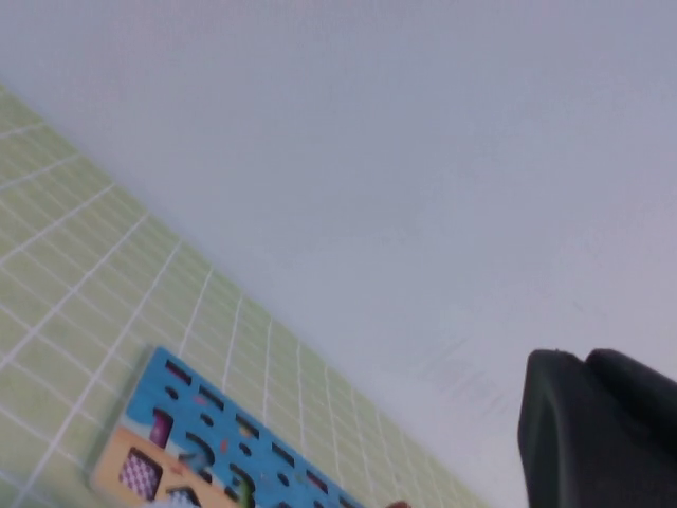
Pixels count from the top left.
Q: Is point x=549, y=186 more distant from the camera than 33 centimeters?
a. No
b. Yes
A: b. Yes
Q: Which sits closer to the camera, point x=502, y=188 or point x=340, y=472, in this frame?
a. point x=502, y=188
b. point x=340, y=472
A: b. point x=340, y=472
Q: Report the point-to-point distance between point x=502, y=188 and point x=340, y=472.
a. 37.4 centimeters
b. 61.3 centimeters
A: a. 37.4 centimeters
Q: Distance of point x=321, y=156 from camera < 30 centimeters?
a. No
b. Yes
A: a. No
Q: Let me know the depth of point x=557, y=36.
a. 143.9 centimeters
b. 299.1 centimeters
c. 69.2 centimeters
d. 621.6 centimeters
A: c. 69.2 centimeters
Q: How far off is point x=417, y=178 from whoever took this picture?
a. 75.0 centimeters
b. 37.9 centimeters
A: a. 75.0 centimeters
